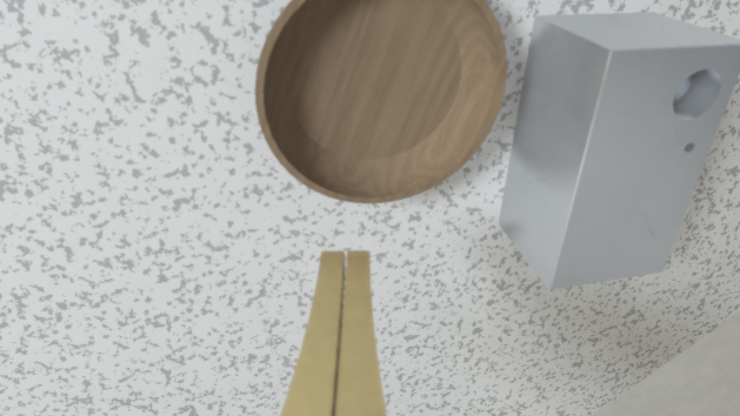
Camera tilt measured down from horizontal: 54 deg
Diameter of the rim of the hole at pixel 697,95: 19 millimeters
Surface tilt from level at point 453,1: 50 deg
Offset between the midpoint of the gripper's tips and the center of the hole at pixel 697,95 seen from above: 135 millimeters
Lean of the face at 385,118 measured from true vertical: 90 deg
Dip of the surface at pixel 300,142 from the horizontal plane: 44 deg
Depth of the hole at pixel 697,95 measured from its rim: 13 millimeters
